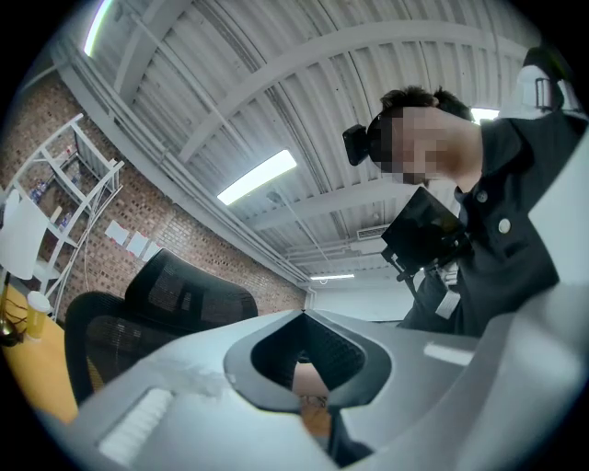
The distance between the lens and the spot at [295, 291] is 428 cm.
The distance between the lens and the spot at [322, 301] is 403 cm.
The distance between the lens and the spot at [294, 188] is 207 cm.
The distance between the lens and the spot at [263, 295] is 310 cm.
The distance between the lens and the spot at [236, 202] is 248 cm.
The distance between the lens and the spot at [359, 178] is 176 cm.
